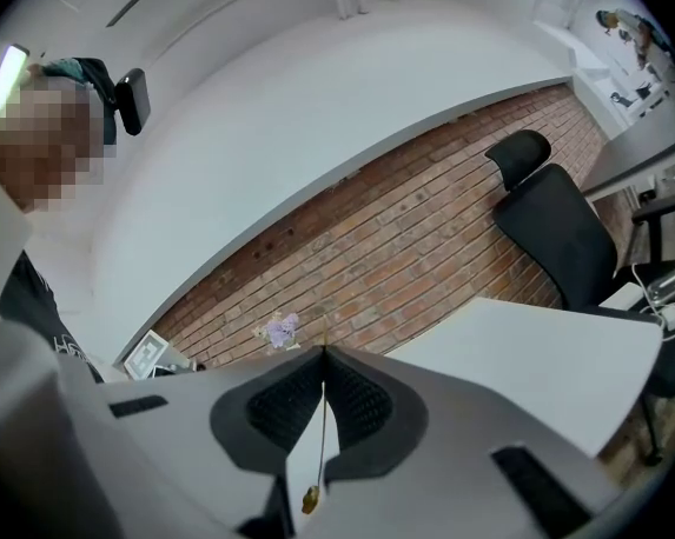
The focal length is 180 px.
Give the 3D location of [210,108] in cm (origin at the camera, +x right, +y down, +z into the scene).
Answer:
(-83.7, -107.7, 75.4)

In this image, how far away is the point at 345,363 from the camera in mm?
94

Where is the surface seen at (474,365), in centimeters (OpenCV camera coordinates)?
(31.9, 22.4, 33.6)

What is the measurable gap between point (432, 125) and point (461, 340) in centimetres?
85.3

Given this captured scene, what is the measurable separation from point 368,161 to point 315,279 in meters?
0.54

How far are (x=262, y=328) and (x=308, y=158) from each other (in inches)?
26.25

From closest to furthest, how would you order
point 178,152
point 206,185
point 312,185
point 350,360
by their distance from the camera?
point 350,360 < point 312,185 < point 206,185 < point 178,152

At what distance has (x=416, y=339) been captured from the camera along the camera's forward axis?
0.63 meters

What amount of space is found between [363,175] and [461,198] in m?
0.43

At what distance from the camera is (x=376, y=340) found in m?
0.68

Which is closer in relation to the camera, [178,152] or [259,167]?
[259,167]

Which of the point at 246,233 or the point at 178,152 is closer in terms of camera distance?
the point at 246,233

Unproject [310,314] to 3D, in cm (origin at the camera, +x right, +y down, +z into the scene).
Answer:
(-11.1, 19.0, 72.7)

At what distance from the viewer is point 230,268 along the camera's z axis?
0.81m

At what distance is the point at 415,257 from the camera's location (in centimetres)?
66.8

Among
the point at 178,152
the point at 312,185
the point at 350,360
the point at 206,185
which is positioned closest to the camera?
the point at 350,360

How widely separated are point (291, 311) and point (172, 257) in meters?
0.70

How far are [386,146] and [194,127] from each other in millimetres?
1235

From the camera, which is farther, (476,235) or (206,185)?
(206,185)

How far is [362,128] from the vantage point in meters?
0.58

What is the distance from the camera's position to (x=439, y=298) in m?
0.64

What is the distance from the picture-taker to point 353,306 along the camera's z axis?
2.292 ft

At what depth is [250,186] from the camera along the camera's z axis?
64.2cm
